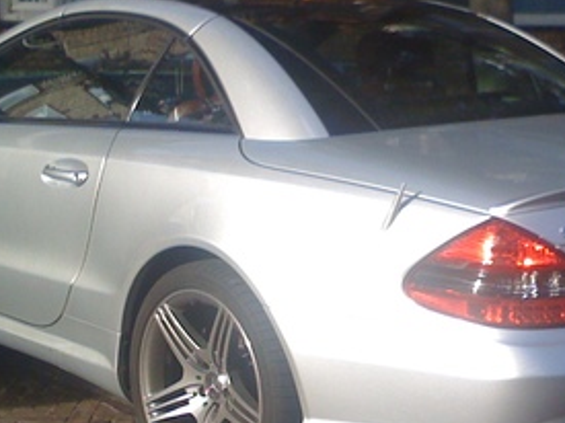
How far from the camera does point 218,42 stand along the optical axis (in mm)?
4995

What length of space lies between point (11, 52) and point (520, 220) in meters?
2.62

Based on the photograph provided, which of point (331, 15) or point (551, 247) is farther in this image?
point (331, 15)

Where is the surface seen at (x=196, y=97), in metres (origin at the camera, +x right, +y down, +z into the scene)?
(-0.28, -0.37, 5.05)

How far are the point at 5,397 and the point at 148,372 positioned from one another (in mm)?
1262

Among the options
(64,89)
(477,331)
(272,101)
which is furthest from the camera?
(64,89)

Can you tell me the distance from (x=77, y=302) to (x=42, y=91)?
36.3 inches

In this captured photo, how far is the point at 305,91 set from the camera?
474 centimetres

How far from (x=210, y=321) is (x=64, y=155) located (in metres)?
0.96

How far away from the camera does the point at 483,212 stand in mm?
4027

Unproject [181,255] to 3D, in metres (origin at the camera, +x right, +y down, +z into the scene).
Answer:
(-0.31, 0.14, 4.77)

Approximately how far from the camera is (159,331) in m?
4.81

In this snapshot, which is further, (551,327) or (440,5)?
(440,5)

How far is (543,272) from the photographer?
4.01 metres

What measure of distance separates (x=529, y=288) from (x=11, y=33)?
269cm

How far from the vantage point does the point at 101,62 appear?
550cm

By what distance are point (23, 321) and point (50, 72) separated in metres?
0.92

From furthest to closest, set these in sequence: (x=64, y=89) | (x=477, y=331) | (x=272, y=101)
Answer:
(x=64, y=89) > (x=272, y=101) > (x=477, y=331)

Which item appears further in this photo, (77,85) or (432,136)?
(77,85)

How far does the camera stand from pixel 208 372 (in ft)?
15.3

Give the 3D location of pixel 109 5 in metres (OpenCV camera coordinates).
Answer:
(-0.61, -0.74, 5.61)

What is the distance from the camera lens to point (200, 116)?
4976 millimetres

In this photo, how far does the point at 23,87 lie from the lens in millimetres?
5831
